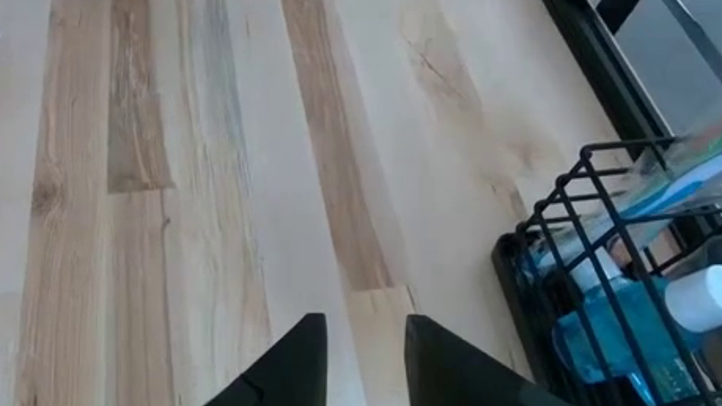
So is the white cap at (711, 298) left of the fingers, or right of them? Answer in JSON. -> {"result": "right"}
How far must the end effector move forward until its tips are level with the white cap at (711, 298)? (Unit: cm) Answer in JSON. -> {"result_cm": 8.3}
